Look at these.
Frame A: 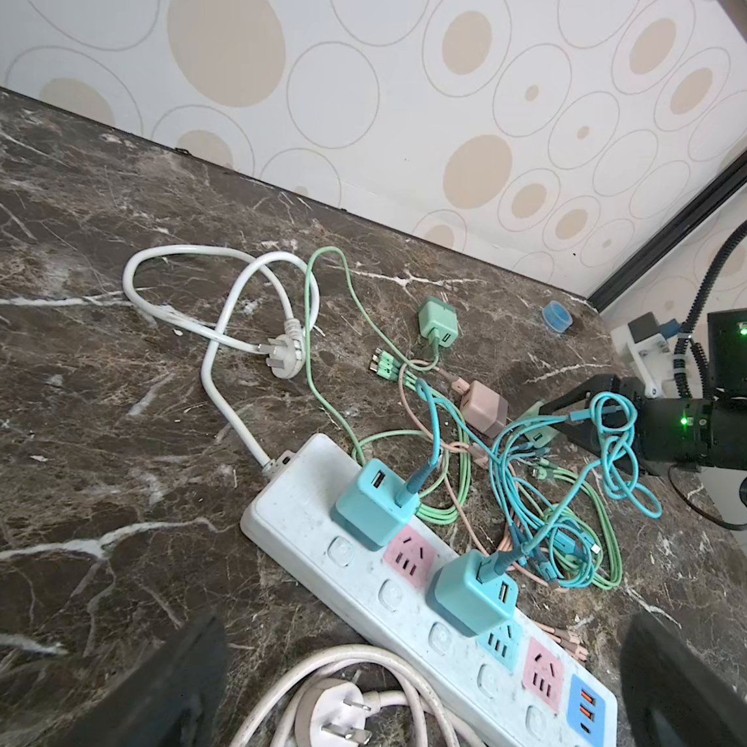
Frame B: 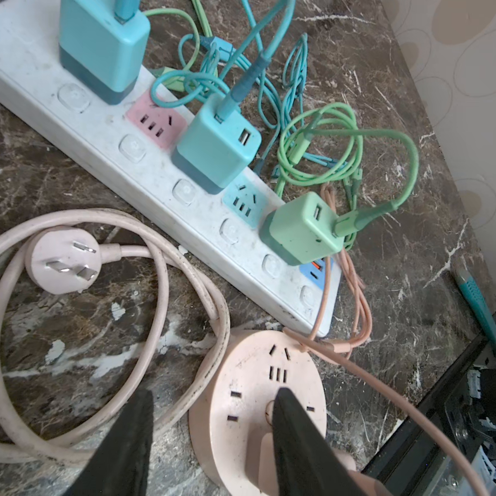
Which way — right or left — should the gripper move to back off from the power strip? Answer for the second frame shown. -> right
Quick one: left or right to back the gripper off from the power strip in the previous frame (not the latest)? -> left
